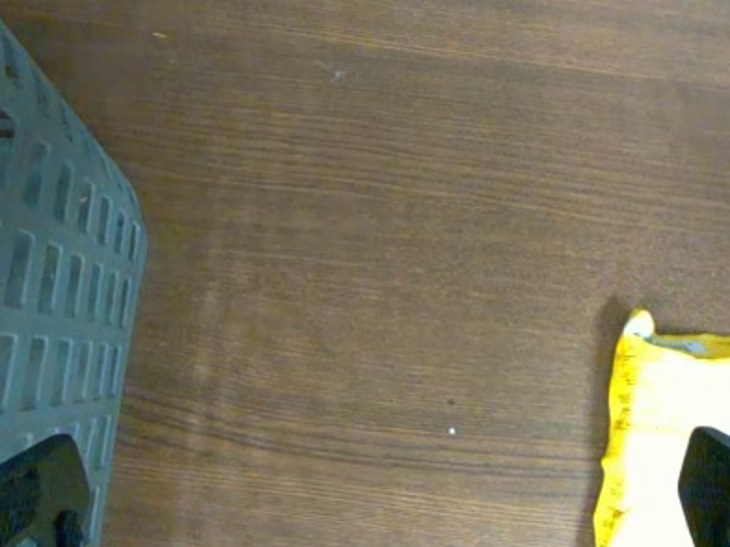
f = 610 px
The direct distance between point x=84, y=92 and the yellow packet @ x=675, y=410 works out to 17in.
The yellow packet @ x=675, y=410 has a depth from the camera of 13in.
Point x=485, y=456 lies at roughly 14in from the camera.
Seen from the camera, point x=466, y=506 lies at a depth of 14in.
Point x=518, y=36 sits 16in from the camera.
